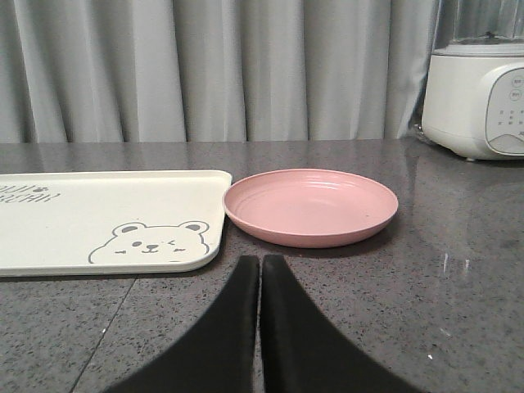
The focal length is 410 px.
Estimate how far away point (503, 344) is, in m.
0.281
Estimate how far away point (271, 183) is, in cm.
54.1
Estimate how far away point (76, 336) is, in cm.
29.7
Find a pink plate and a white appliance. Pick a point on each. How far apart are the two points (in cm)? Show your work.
Pink plate: pixel (295, 208), depth ≈ 48.8 cm
White appliance: pixel (473, 101), depth ≈ 62.4 cm
Difference across the image ≈ 32.1 cm
Depth difference = 62.4 − 48.8 = 13.6 cm
Straight-line distance = √(difference across the image² + depth difference²) = √(32.1² + 13.6²) = 34.9 cm
